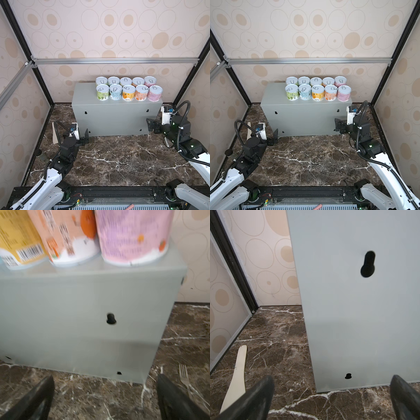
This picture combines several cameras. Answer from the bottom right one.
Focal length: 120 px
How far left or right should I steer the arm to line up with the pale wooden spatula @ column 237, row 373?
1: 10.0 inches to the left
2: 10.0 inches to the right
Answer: 1
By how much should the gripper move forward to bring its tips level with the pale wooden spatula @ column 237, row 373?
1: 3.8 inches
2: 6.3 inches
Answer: 2
